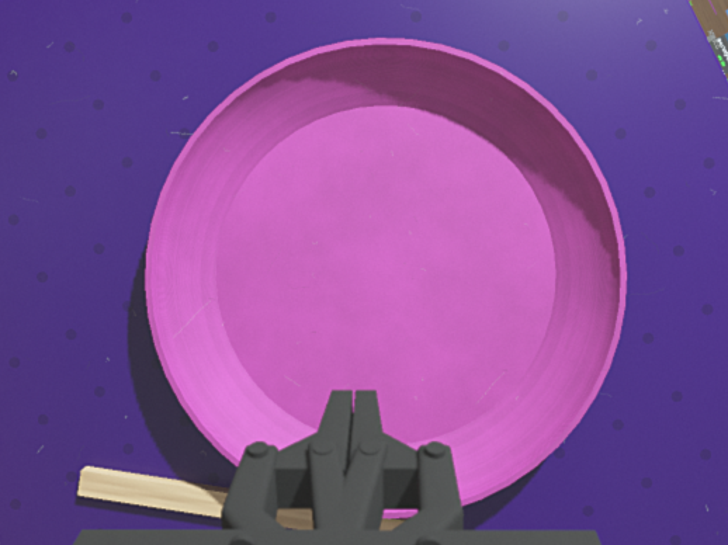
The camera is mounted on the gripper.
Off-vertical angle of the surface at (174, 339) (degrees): 45°
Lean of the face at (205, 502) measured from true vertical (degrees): 90°
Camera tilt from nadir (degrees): 5°
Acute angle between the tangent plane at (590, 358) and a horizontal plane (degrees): 46°
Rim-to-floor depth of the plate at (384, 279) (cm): 2.5 cm
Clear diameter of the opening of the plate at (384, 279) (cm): 26.1 cm
